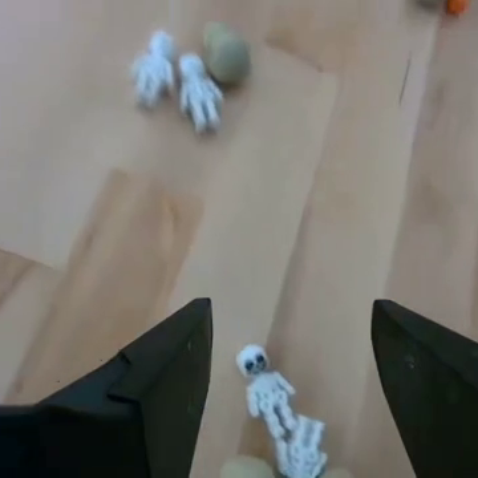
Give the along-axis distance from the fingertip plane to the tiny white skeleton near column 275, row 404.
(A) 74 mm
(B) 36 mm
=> (B)
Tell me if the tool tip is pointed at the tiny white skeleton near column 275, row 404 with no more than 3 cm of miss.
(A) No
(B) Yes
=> (A)
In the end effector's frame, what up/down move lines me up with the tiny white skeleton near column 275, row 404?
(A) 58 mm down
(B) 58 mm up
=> (A)
